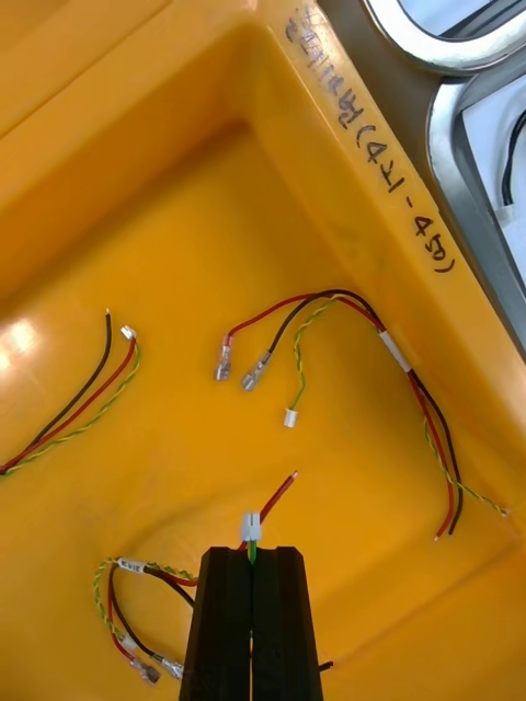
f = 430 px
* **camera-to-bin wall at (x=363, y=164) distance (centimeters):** 13.1
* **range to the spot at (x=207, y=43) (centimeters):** 12.2
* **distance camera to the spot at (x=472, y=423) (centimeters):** 19.7
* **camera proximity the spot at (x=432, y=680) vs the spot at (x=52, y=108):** spot at (x=52, y=108)
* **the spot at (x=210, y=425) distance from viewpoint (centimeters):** 21.1
